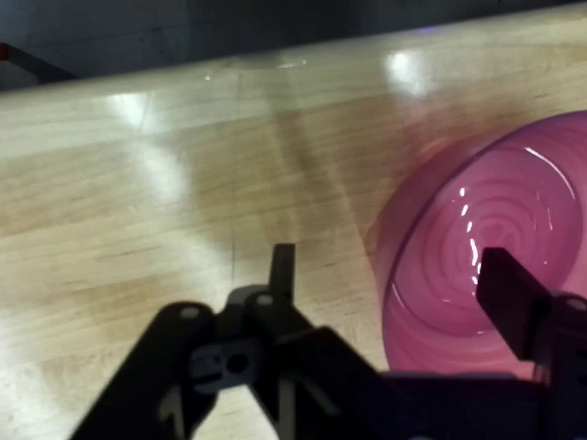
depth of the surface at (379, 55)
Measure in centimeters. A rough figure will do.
16

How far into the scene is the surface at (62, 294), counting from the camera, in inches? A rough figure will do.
7

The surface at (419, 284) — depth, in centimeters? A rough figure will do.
19

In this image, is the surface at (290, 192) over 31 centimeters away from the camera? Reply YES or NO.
NO

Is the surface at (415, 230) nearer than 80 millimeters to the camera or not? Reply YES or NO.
NO

